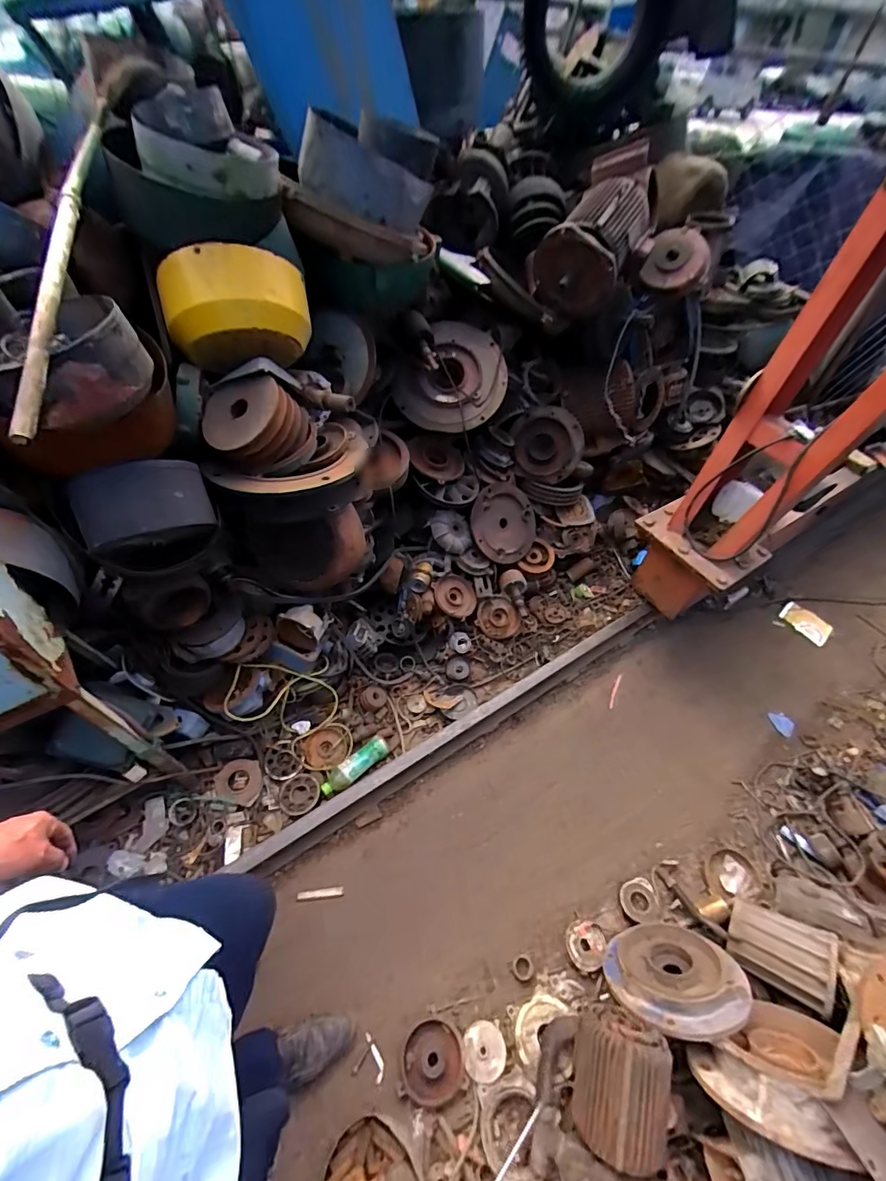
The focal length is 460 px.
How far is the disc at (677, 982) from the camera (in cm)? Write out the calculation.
Edges: (611, 939), (745, 1025)
Actual size ≈ 36.1 cm
Size in pixels = sqrt((745 - 611)^2 + (1025 - 939)^2) = 159 px
Depth = focal length * actual size / size in pixels = 460 * 36.1 / 159 = 104.4 cm
